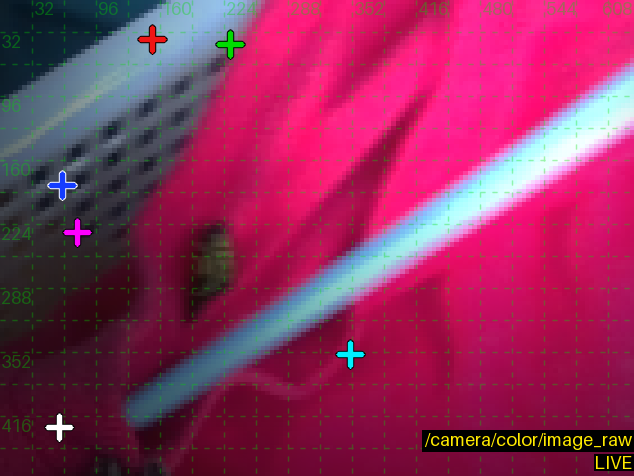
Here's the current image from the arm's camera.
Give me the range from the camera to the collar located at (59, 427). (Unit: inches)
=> 5.4
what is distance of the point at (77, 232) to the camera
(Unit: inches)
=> 10.7
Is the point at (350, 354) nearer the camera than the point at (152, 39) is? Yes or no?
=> no
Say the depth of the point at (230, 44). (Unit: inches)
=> 10.0
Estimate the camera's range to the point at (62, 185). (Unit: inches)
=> 9.8
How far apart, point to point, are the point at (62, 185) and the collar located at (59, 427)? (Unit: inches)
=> 4.8
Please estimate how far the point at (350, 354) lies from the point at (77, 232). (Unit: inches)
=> 3.2
